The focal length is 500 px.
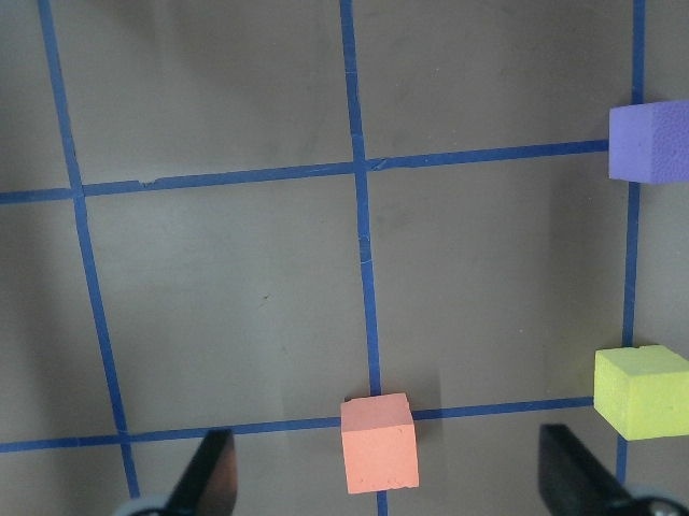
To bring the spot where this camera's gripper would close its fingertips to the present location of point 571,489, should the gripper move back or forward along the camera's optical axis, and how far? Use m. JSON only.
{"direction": "back", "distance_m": 0.037}

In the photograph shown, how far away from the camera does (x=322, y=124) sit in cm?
42.1

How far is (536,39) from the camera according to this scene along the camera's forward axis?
40.8cm

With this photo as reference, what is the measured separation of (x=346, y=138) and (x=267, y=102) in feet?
0.23

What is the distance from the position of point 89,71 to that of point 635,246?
49.2 centimetres

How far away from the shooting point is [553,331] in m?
0.46

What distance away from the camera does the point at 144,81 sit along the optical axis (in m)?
0.41

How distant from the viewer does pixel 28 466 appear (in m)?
0.49

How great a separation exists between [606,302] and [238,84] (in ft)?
1.24

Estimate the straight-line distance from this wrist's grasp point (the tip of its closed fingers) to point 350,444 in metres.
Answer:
0.28

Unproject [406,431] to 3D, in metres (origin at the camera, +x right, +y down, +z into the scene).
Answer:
(0.050, 0.145, 0.419)

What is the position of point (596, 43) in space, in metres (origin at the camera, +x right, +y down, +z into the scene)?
(0.205, -0.176, 0.409)

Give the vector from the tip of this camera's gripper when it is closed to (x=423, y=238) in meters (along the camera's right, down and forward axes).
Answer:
(0.056, -0.075, 0.283)

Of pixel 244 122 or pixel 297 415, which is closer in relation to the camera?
pixel 244 122

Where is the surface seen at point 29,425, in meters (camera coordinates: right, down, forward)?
(-0.305, 0.161, 0.479)

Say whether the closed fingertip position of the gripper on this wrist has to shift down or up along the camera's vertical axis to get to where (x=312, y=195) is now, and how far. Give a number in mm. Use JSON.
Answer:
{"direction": "up", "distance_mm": 112}

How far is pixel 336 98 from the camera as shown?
41.7cm

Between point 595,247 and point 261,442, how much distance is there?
360mm

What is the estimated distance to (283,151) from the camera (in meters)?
0.43

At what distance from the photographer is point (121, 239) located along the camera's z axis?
0.44 m

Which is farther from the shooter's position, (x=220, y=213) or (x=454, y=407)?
(x=454, y=407)

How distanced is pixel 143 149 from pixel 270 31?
145mm

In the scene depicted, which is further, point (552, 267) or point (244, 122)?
point (552, 267)

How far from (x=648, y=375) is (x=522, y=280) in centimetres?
12.5

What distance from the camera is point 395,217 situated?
0.44 meters
